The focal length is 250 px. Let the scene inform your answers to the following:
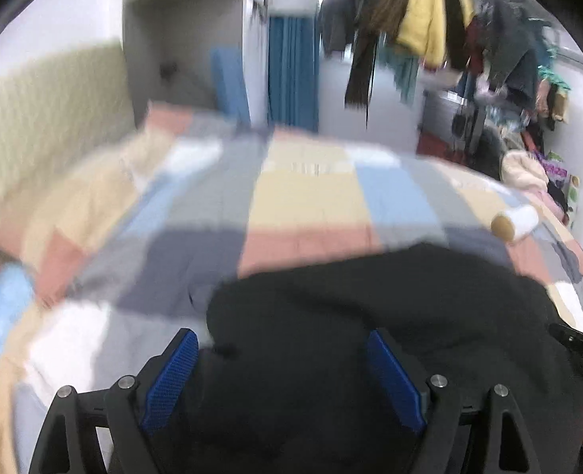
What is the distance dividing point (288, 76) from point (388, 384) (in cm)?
206.4

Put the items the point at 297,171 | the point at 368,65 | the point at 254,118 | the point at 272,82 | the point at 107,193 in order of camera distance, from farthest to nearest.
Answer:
the point at 272,82 → the point at 254,118 → the point at 368,65 → the point at 297,171 → the point at 107,193

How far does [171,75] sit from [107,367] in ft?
4.636

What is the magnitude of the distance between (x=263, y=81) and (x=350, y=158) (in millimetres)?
1299

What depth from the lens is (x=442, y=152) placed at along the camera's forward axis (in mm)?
1610

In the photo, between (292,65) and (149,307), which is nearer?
(149,307)

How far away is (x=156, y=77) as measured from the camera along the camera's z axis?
36.73 inches

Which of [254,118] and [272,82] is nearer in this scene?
[254,118]

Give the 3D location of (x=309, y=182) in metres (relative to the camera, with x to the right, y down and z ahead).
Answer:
(0.041, -0.123, 0.544)

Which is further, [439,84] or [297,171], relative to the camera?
[439,84]

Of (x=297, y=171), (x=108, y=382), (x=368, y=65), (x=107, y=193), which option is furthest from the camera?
(x=368, y=65)

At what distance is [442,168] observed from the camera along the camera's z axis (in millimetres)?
724

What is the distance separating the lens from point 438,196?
0.553 metres

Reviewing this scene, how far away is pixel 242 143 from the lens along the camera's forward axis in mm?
709

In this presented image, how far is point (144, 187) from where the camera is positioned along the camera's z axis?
1.647ft

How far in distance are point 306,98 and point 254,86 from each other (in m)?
0.617

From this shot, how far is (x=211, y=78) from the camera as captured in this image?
3.448ft

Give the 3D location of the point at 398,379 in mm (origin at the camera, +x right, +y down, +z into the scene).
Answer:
(41, 51, 74)

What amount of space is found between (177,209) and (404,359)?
0.462 metres

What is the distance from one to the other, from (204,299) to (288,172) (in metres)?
0.377

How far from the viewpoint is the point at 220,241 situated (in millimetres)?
384

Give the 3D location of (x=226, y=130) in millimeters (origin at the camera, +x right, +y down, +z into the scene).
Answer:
(-220, -372, 769)

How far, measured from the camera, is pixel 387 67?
1.385 m
